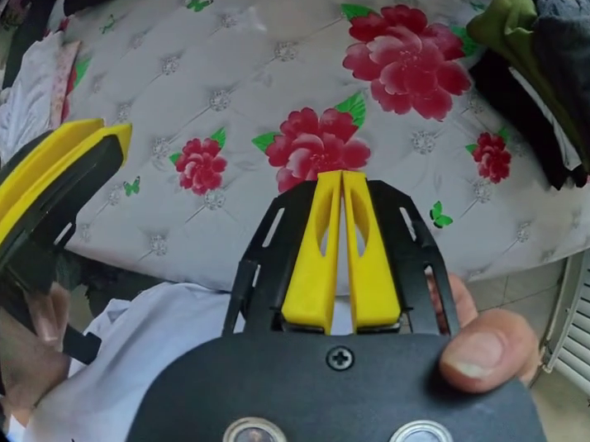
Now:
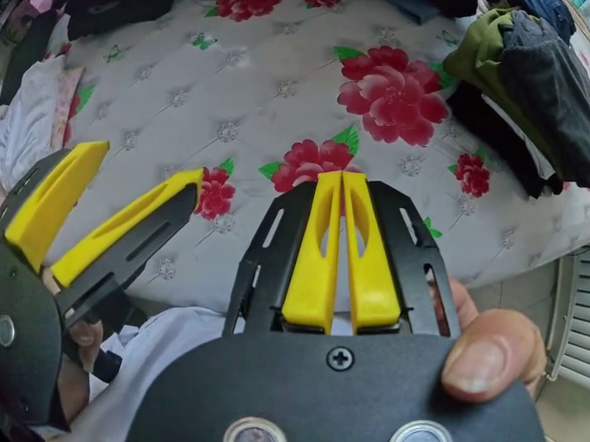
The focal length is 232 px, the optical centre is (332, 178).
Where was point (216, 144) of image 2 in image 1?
[207, 114]
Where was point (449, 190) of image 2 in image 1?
[465, 173]
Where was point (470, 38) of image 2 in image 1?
[499, 1]
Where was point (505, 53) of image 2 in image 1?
[539, 21]
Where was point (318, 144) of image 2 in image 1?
[318, 113]
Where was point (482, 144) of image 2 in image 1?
[506, 123]
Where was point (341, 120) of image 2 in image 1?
[346, 86]
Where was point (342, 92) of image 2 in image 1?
[349, 54]
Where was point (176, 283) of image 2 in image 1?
[168, 259]
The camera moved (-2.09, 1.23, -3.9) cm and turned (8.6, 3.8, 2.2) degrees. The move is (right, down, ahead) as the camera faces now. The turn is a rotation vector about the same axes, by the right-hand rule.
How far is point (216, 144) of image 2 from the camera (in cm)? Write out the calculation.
Match in image 1: (207, 114)
Lens distortion: too large to triangulate
Depth by eye: about 34.7 cm
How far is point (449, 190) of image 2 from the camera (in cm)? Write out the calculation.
Match in image 1: (465, 173)
Lens distortion: too large to triangulate
Depth by eye: about 37.4 cm
